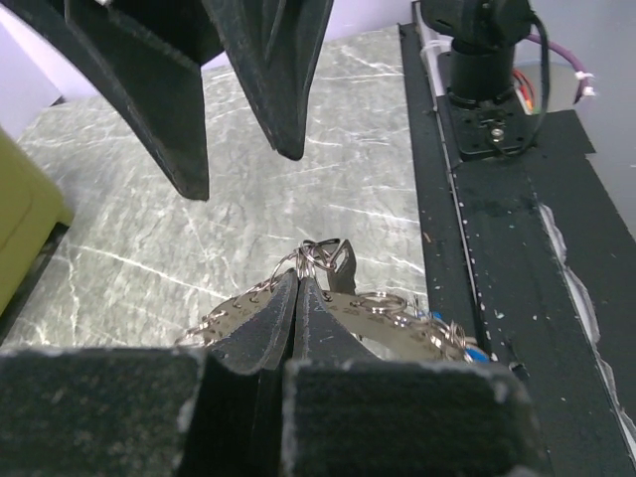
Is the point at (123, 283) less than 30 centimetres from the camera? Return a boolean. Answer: False
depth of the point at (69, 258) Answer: Approximately 45.3 centimetres
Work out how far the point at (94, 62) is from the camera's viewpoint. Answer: Approximately 15.0 centimetres
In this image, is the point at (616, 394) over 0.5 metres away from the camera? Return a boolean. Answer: False
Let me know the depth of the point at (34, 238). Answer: Approximately 43.4 centimetres
